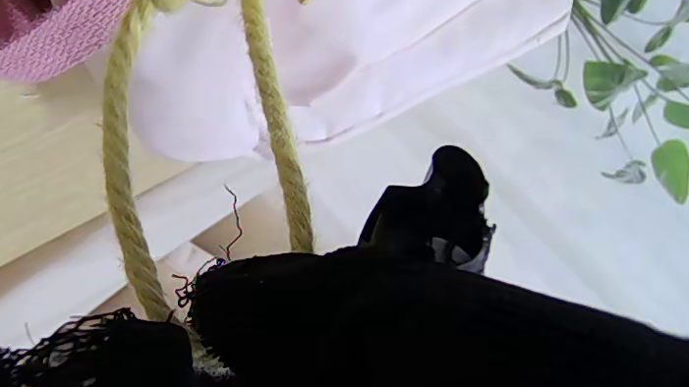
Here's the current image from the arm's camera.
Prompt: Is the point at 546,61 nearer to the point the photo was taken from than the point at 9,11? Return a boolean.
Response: false

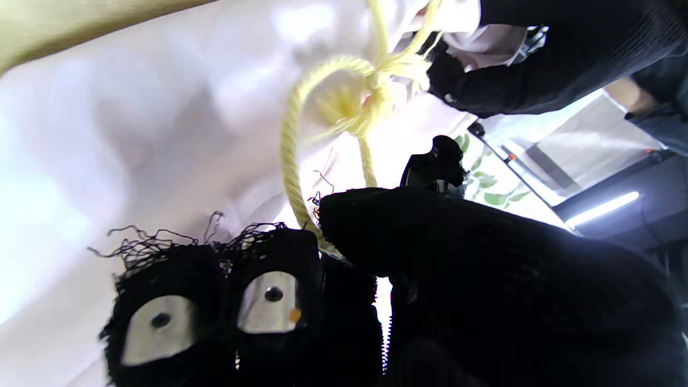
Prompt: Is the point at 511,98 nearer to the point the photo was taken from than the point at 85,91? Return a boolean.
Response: false

